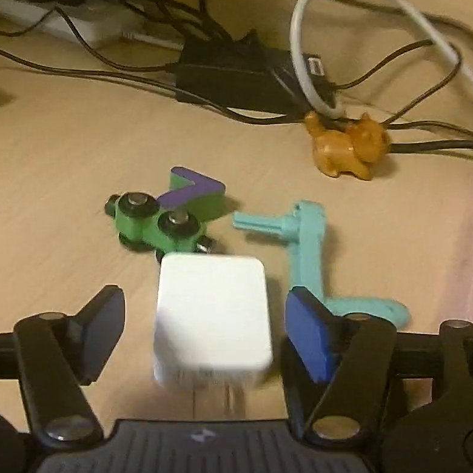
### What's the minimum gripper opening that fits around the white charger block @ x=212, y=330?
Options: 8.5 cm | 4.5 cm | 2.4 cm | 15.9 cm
4.5 cm

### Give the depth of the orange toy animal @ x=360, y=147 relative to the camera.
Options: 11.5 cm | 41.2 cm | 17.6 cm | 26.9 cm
26.9 cm

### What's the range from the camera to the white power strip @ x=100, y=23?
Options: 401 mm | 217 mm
401 mm

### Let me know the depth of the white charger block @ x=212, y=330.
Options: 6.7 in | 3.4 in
6.7 in

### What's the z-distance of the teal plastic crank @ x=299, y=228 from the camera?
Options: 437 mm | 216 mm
216 mm

